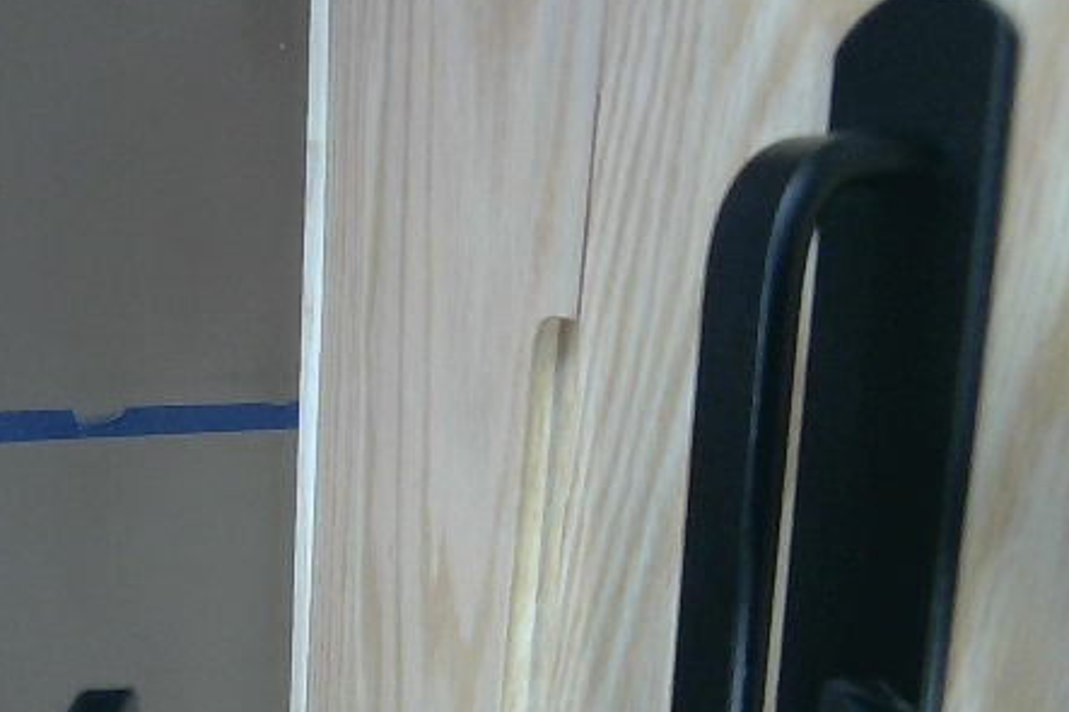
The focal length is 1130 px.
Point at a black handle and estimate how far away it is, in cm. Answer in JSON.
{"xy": [894, 194], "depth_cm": 16.4}
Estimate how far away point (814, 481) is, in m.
0.17
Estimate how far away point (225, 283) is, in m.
0.37
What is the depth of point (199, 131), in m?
0.36
